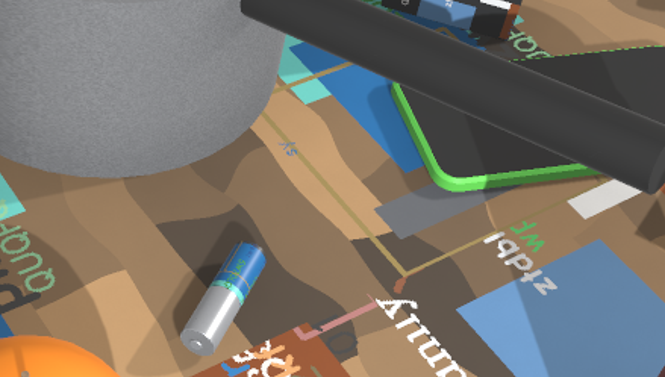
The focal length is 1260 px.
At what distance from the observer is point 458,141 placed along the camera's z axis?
562mm

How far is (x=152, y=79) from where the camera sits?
19.21 inches

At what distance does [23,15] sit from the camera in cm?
46.1

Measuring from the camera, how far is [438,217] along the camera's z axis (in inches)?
21.27

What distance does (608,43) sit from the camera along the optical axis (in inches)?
25.17

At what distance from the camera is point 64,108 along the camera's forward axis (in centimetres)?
49.3

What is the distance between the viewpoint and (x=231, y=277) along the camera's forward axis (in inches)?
18.92

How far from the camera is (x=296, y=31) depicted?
0.473 metres

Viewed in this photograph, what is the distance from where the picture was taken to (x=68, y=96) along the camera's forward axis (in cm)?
48.8
